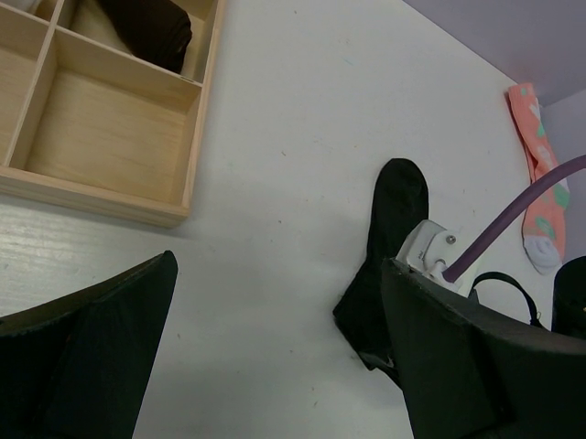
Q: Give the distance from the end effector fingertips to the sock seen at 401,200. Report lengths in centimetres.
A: 33.5 centimetres
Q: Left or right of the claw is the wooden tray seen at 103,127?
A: left
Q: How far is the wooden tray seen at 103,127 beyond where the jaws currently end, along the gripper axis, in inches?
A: 6.4 inches
